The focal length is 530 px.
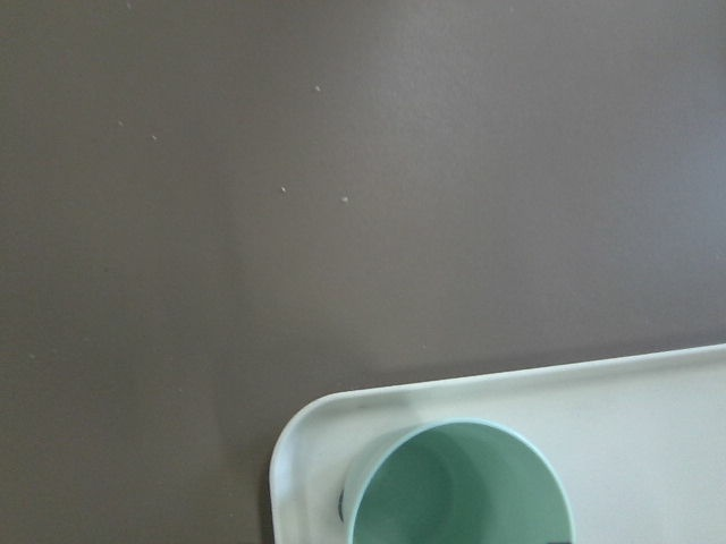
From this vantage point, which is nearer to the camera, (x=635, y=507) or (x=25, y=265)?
(x=25, y=265)

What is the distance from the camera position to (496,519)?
212 millimetres

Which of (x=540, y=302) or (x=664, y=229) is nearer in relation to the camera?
(x=540, y=302)

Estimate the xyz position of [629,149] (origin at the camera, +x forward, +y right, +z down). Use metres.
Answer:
(0.307, 0.154, -0.073)

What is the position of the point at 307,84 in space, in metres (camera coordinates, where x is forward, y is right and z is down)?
(0.280, -0.029, -0.101)

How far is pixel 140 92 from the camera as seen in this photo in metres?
0.264

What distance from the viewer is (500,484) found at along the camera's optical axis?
0.681 ft

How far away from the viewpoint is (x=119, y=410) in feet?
0.768

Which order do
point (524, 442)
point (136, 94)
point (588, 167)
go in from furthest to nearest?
point (588, 167), point (136, 94), point (524, 442)

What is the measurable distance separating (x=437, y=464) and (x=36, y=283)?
20.1 centimetres

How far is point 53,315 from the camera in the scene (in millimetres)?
237

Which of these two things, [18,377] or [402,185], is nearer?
[18,377]

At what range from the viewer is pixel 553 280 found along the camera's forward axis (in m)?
0.282

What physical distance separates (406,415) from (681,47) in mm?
285

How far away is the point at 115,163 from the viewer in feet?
0.836

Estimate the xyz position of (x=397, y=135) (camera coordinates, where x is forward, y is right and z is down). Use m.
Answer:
(0.283, 0.018, -0.075)

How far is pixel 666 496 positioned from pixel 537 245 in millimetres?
144

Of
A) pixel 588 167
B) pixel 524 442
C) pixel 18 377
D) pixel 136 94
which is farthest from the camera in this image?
pixel 588 167

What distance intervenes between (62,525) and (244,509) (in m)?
0.075

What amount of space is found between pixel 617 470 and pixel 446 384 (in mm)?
101

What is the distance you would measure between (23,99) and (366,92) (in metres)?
0.170

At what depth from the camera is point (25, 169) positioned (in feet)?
0.811

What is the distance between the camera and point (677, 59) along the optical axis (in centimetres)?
32.5
